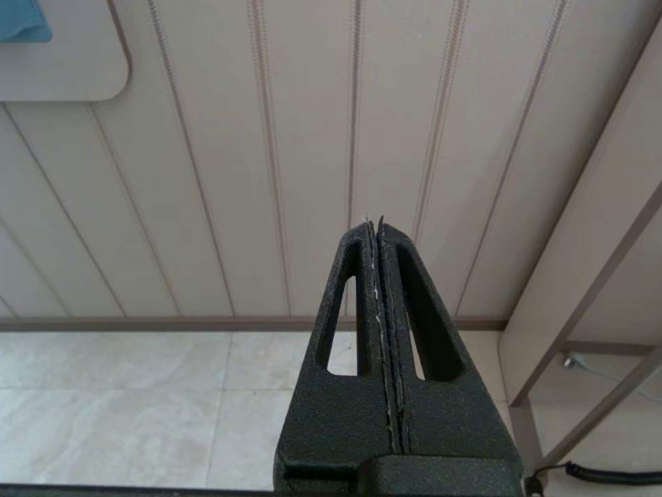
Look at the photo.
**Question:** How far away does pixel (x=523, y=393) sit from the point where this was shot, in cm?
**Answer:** About 85cm.

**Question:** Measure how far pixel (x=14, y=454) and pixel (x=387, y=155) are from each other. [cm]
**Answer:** About 85cm.

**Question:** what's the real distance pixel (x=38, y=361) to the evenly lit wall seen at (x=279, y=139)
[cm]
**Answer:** About 72cm.

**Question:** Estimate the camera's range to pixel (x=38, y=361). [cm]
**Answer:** About 94cm.

